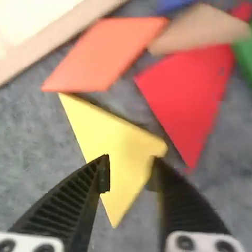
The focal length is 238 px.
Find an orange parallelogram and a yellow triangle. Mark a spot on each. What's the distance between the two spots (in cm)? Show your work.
Orange parallelogram: at (105, 52), depth ≈ 12.3 cm
Yellow triangle: at (118, 138), depth ≈ 13.6 cm
Gap in the image plane ≈ 4.6 cm
Depth gap = 13.6 - 12.3 = 1.3 cm
Straight-line distance = √(gap in the image plane² + depth gap²) = √(4.6² + 1.3²) = 4.8 cm
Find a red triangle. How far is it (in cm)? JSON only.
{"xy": [191, 94], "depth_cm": 13.2}
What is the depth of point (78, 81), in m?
0.127
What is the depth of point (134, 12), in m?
0.122
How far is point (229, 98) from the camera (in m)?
0.140
